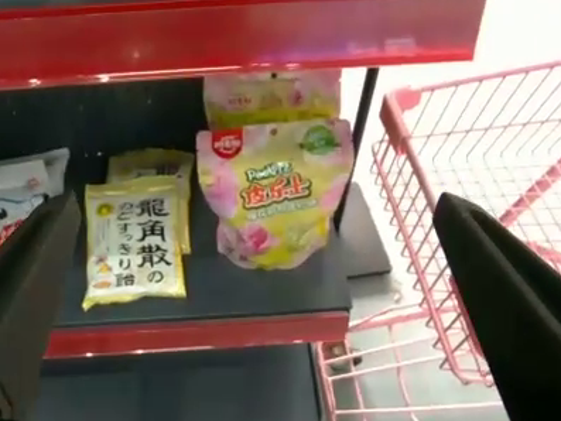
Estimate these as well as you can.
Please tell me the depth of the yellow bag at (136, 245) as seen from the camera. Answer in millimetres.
603
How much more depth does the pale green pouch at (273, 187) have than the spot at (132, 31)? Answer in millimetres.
274
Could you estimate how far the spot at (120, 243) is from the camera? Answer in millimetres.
598
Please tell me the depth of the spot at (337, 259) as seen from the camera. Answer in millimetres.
672
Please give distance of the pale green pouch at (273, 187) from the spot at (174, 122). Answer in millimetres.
233
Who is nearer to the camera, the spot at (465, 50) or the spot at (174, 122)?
spot at (465, 50)
